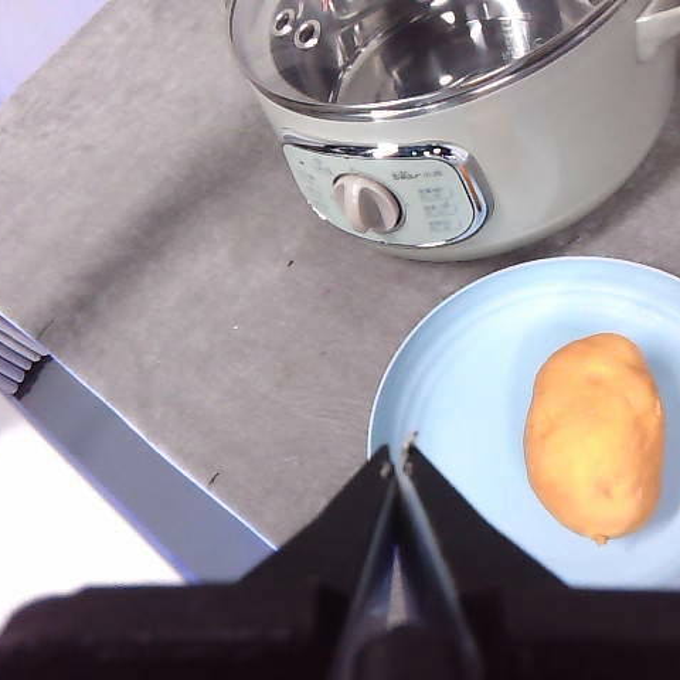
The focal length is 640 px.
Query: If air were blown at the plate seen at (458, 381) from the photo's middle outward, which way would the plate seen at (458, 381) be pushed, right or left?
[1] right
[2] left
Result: 1
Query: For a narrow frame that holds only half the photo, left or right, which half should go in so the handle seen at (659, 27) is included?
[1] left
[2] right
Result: 2
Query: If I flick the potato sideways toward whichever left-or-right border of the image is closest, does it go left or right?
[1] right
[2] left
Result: 1
